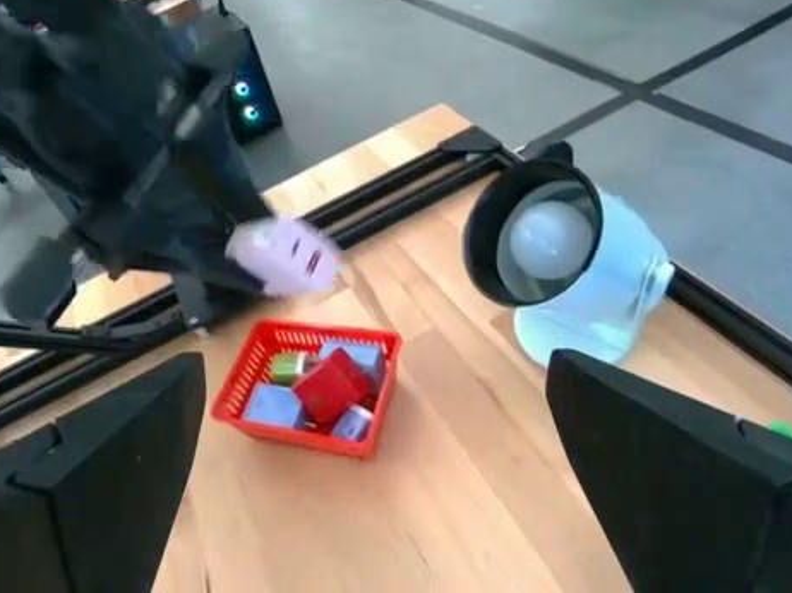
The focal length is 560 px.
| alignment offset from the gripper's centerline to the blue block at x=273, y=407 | left: 64 mm / down: 234 mm |
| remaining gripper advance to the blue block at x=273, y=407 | 344 mm |
